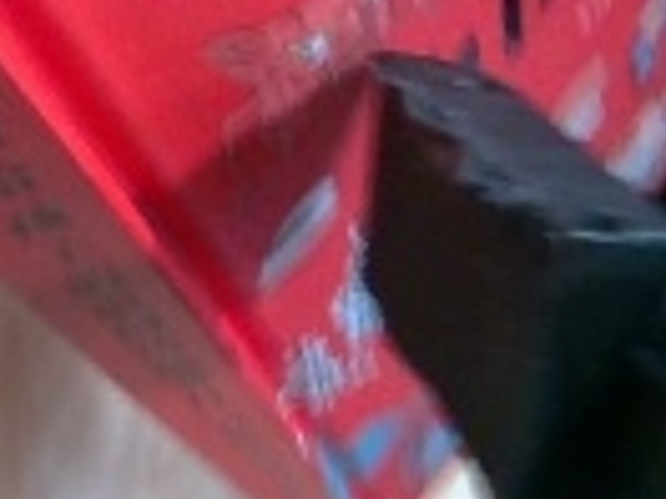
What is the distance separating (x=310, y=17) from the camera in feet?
0.402

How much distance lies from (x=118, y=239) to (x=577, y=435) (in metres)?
0.047

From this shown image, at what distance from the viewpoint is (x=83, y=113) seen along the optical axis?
10.1 cm

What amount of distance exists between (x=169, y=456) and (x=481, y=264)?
0.753ft

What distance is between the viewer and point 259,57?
12.5cm

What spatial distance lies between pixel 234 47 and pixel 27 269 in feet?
0.111

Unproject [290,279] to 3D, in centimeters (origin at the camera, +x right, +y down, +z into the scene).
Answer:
(-0.6, 0.4, 15.1)

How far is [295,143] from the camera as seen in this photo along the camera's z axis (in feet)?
0.427

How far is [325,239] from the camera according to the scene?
154mm

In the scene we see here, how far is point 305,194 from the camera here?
13.9 cm

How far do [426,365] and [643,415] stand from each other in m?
0.022

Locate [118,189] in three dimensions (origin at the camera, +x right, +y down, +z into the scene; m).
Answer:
(-0.021, -0.006, 0.108)

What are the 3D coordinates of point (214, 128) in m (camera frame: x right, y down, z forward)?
(-0.013, -0.013, 0.122)

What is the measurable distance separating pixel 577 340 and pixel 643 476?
0.010m

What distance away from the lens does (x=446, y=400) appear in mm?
99

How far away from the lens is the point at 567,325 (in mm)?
84

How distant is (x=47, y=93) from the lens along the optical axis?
8.5cm
